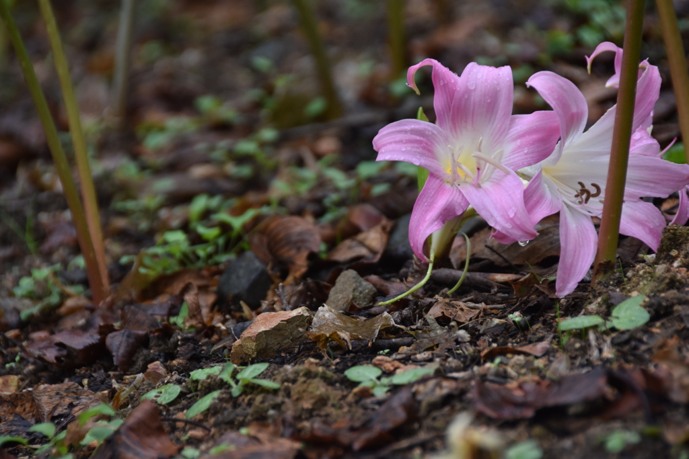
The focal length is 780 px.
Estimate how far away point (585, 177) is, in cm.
37.8
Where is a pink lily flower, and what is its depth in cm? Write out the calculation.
Pixel: (469, 151)
Edge pixels: (426, 260), (478, 64)
Apparent size = √((478 - 426)² + (260 - 64)²) = 203 px
Physical size ≈ 9.4 cm
Distance from the camera = focal length · physical size / apparent size = 780 · 9.4 / 203 = 36.1 cm
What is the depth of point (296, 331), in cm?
37.7
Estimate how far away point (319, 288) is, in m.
0.441
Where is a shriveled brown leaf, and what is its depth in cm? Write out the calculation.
Pixel: (539, 394)
Edge pixels: (477, 403), (607, 384)
Apparent size = √((607 - 477)² + (403 - 384)²) = 131 px
Physical size ≈ 5.0 cm
Distance from the camera = focal length · physical size / apparent size = 780 · 5.0 / 131 = 29.8 cm
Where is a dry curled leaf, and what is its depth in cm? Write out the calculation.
Pixel: (345, 327)
Edge pixels: (307, 332), (394, 324)
Apparent size = √((394 - 307)² + (332 - 324)²) = 87 px
Physical size ≈ 4.2 cm
Distance from the camera = focal length · physical size / apparent size = 780 · 4.2 / 87 = 37.7 cm
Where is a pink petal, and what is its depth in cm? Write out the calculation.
Pixel: (574, 249)
Edge pixels: (569, 293), (579, 212)
Apparent size = √((579 - 569)² + (293 - 212)²) = 82 px
Physical size ≈ 3.7 cm
Distance from the camera = focal length · physical size / apparent size = 780 · 3.7 / 82 = 35.2 cm
